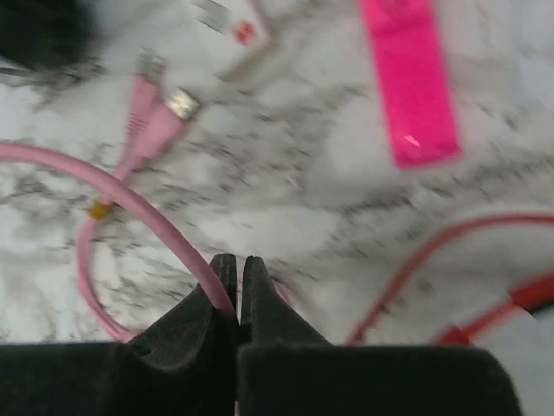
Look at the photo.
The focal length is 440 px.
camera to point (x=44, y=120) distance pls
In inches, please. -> 11.1 inches
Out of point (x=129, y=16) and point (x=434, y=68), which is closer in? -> point (x=434, y=68)
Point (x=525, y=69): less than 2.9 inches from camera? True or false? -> false
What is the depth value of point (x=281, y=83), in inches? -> 8.1 inches
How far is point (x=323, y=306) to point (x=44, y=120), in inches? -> 8.5 inches
